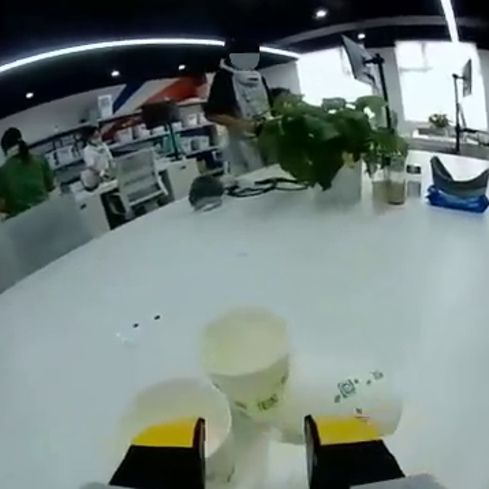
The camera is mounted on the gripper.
Would moving the gripper rightward in the image take it from the paper cup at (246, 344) toward the potted plant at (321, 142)?
A: no
B: yes

B: yes

Suppose the paper cup and the potted plant traded spots. Would the paper cup then be farther from the camera than the potted plant?
A: no
B: yes

B: yes

Would a right-to-left scan of this photo reach the paper cup before the potted plant?
A: yes
B: no

B: no

